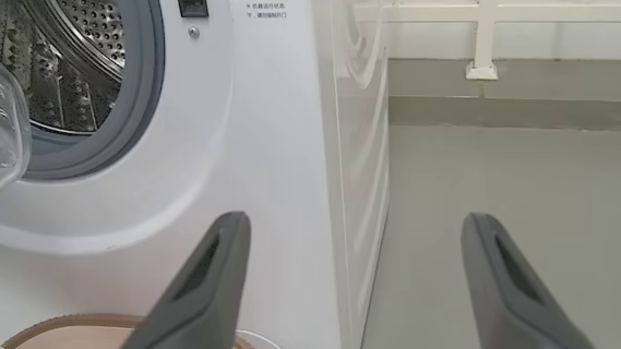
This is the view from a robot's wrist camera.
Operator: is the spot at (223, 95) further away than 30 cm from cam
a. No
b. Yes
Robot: b
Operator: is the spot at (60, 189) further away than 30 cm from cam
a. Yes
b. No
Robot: a
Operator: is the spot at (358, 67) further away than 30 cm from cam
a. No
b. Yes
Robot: b
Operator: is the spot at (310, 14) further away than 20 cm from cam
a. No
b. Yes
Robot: b
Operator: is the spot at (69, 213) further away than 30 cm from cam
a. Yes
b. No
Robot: a
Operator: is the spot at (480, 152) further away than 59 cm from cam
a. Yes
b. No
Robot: a
